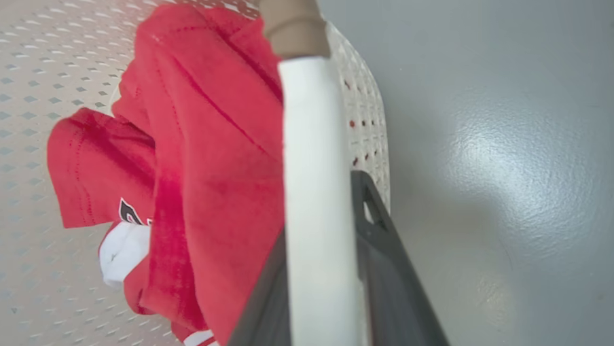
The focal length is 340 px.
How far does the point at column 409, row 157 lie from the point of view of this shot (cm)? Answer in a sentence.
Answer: Seen from the camera, the point at column 409, row 157 lies at a depth of 21.0 centimetres.
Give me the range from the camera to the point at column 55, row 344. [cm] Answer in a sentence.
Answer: From the viewpoint of this photo, the point at column 55, row 344 is 22.1 centimetres away.
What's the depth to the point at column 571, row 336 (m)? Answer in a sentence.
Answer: The camera sees the point at column 571, row 336 at a depth of 0.178 metres.
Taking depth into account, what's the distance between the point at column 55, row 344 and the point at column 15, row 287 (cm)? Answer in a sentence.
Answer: In the real scene, the point at column 55, row 344 and the point at column 15, row 287 are separated by 4.8 centimetres, point to point.
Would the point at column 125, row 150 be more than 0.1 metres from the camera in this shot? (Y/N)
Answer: Y
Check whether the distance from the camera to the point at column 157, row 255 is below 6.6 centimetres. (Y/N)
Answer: N
